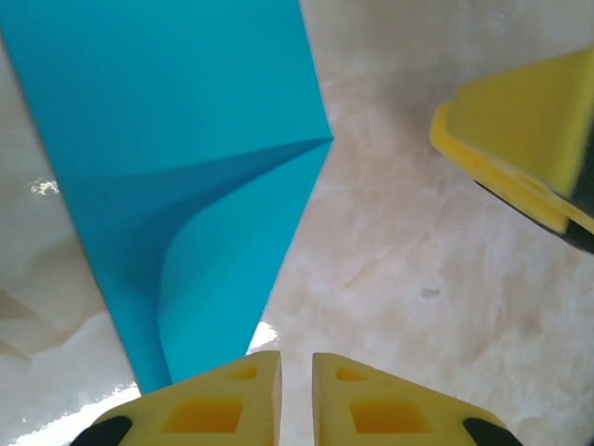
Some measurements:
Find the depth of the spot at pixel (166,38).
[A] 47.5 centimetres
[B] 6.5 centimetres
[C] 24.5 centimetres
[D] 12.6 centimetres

D

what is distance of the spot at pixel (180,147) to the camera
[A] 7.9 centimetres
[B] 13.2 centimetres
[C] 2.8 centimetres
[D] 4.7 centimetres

B

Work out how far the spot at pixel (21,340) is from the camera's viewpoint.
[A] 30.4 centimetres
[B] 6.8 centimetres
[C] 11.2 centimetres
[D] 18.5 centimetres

C

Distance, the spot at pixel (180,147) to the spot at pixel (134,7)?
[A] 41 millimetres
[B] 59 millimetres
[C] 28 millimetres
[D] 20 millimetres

A

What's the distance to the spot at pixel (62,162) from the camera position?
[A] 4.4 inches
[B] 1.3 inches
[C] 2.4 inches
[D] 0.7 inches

A

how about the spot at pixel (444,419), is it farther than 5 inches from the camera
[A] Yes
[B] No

B

